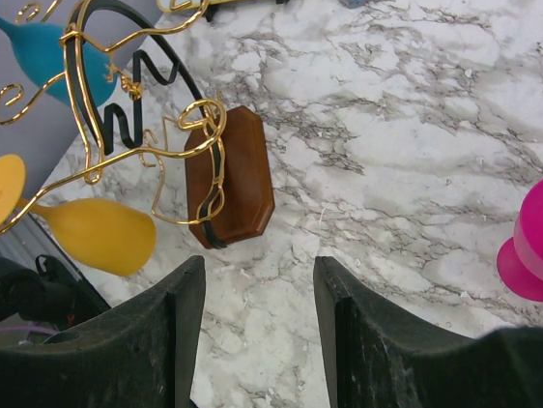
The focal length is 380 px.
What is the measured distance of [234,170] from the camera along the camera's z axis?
0.56 metres

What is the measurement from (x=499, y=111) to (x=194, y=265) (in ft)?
1.52

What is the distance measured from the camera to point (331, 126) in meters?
0.54

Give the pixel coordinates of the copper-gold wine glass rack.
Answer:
[141, 108]

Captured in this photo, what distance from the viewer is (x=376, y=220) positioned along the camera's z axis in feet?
1.55

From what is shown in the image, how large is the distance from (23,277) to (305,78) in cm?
50.0

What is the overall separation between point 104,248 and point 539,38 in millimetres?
574

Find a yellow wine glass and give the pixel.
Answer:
(73,231)

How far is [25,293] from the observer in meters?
0.53

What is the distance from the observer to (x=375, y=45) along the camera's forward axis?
554 mm

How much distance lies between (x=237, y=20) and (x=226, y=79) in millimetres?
121

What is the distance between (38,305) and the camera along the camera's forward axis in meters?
0.55

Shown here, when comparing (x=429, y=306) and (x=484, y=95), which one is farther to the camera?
(x=484, y=95)

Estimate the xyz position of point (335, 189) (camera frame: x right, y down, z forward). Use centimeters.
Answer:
(8.6, -1.8, 50.7)

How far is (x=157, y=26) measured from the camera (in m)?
0.77

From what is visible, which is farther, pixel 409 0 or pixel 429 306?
pixel 409 0

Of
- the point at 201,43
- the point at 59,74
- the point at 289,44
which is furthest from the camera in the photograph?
the point at 201,43

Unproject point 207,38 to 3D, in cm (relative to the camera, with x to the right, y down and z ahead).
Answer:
(-11.7, -30.1, 70.0)

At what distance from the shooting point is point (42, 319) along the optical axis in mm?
570
